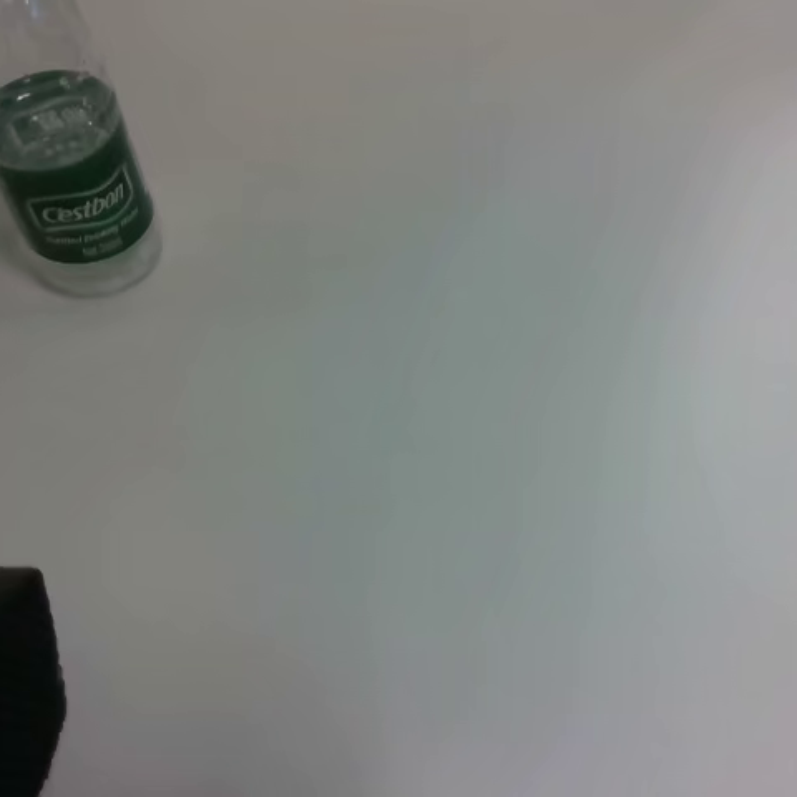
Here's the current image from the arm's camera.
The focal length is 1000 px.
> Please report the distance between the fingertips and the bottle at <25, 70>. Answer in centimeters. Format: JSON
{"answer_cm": 29.3}
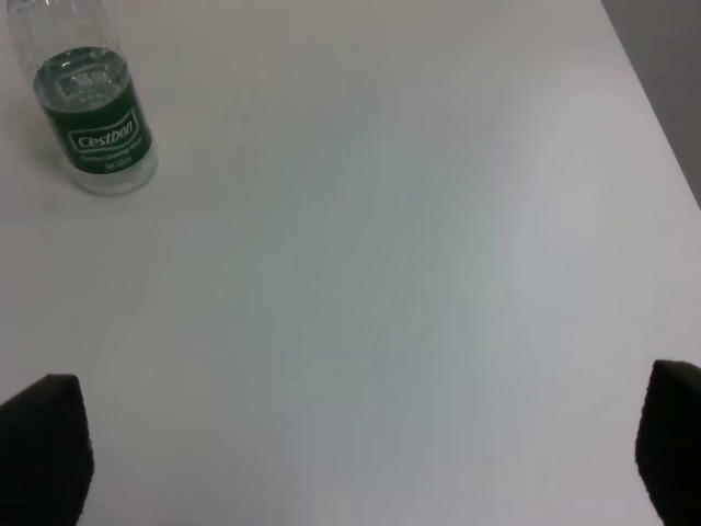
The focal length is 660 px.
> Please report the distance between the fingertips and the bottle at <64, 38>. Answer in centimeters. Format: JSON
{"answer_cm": 29.2}
